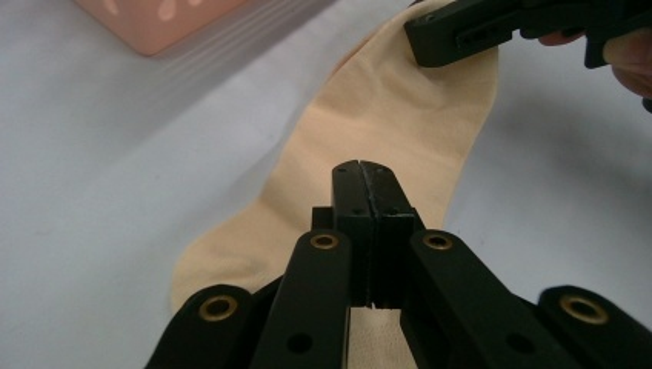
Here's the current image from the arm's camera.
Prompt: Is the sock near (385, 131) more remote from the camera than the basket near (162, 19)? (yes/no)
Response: Yes

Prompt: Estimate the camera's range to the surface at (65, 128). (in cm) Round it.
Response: Approx. 12 cm

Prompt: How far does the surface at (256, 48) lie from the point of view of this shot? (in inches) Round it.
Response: Approx. 7 in

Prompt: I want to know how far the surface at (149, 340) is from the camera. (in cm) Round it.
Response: Approx. 11 cm

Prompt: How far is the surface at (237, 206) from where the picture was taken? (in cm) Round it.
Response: Approx. 13 cm

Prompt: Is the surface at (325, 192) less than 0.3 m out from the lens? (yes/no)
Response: Yes

